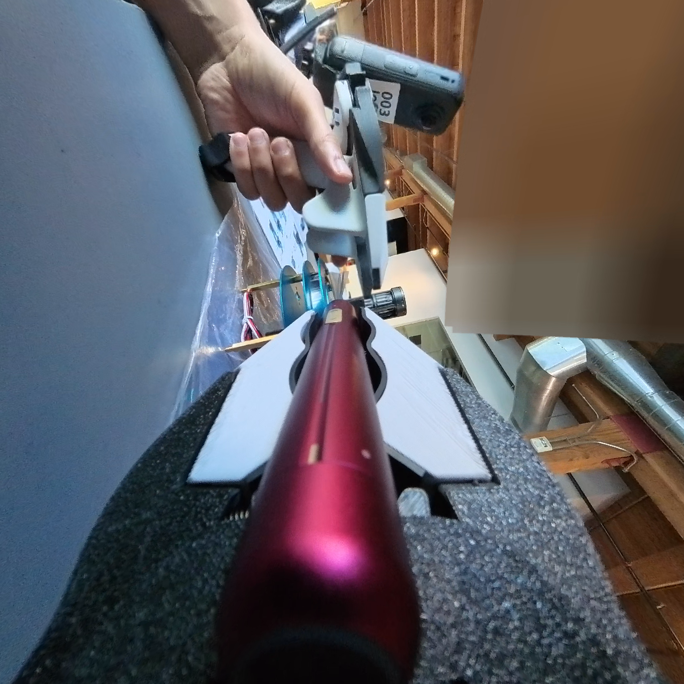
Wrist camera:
The camera's distance to the surface at 367,65 is greater than its distance to the surface at 196,366 by 5.6 centimetres.
Checking the surface at 630,602 against the surface at 244,390, the farther from the camera turns out to be the surface at 630,602.
The surface at 296,237 lies at roughly 55.7 centimetres from the camera.
For the surface at 28,37 versus the surface at 290,658, closer to the camera is the surface at 290,658.
